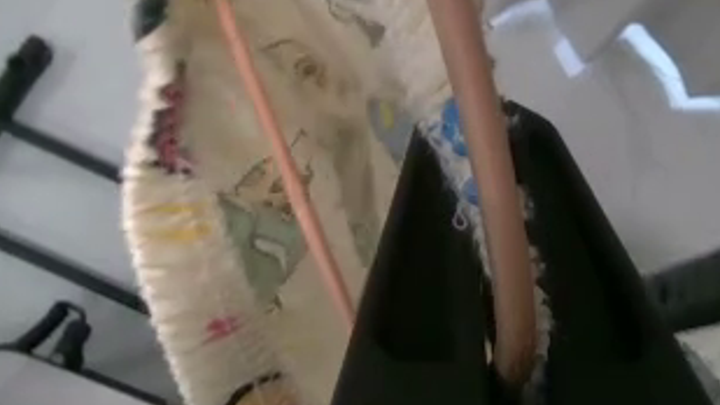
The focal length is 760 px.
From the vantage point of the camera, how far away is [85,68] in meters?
1.11

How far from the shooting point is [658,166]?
47.48 inches

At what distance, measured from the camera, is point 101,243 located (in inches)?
41.04

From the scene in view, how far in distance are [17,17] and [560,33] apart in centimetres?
84.2

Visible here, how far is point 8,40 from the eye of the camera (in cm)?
110.0

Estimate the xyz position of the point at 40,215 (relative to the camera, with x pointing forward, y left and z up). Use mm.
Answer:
(1042, 424, -14)

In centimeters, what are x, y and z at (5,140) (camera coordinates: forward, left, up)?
(105.9, 48.1, 8.7)

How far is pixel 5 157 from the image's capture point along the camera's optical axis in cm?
105.4

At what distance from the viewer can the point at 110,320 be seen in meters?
1.02

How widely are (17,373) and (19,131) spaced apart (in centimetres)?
43.6

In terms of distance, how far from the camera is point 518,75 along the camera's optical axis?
121.4 centimetres

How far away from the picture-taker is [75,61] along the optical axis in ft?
3.63

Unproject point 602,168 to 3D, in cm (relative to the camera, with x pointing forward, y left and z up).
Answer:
(119.1, -39.2, 5.6)

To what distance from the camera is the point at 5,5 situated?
1.11 m
